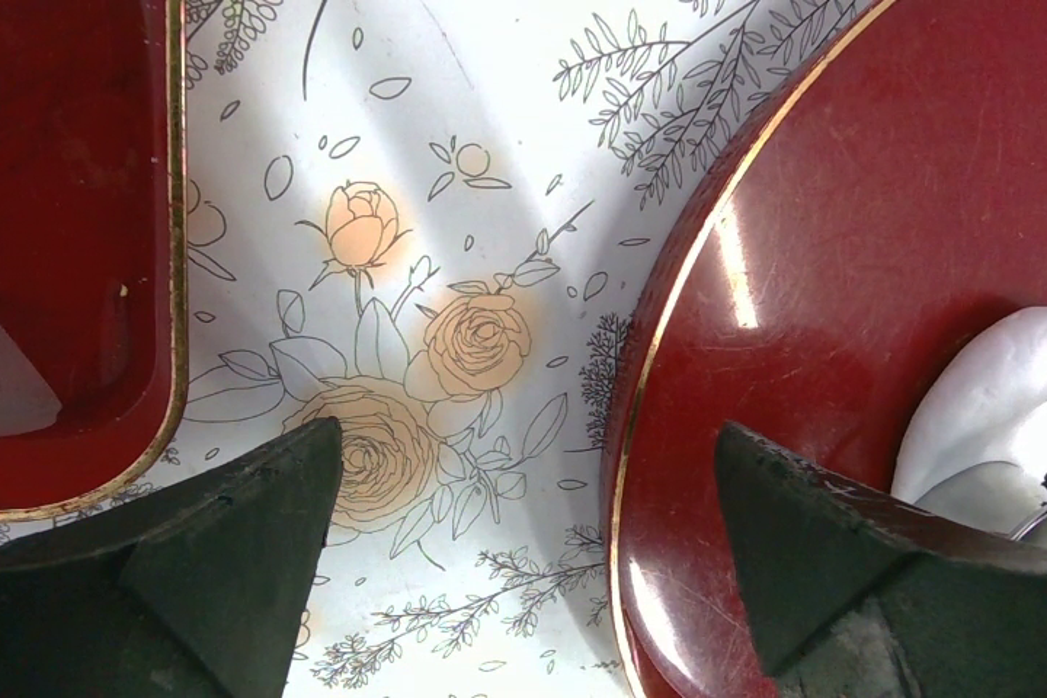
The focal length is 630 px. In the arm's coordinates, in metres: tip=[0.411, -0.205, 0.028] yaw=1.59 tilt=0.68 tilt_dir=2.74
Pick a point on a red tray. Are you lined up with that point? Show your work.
Red tray: pixel (45, 87)
Where the gripper would land, going straight down: (502, 411)
Error right in the picture ≈ -0.089 m
Error up in the picture ≈ 0.075 m
Picture right, in the arm's axes = (cos(yaw), sin(yaw)) = (cos(1.59), sin(1.59)) = (-0.019, 1.000)
Picture up, in the arm's axes = (-sin(yaw), cos(yaw)) = (-1.000, -0.019)
Move = error right × picture right + error up × picture up = -0.089 × (-0.019, 1.000) + 0.075 × (-1.000, -0.019) = (-0.073, -0.090) m
New position = tip + move = (0.411, -0.205) + (-0.073, -0.090) = (0.338, -0.295) m
Length of the move = √((-0.073)² + (-0.090)²) = 0.116 m
Lined up (within 0.02 m)? 0.116 ≥ 0.02, so no
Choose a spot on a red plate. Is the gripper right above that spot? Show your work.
Red plate: pixel (919, 204)
Where the gripper would land, going straight down: (502, 411)
Error right in the picture ≈ 0.127 m
Error up in the picture ≈ 0.053 m
Picture right, in the arm's axes = (cos(yaw), sin(yaw)) = (cos(1.59), sin(1.59)) = (-0.019, 1.000)
Picture up, in the arm's axes = (-sin(yaw), cos(yaw)) = (-1.000, -0.019)
Move = error right × picture right + error up × picture up = 0.127 × (-0.019, 1.000) + 0.053 × (-1.000, -0.019) = (-0.055, 0.126) m
New position = tip + move = (0.411, -0.205) + (-0.055, 0.126) = (0.356, -0.079) m
Length of the move = √((-0.055)² + 0.126²) = 0.137 m
Lined up (within 0.02 m)? 0.137 ≥ 0.02, so no
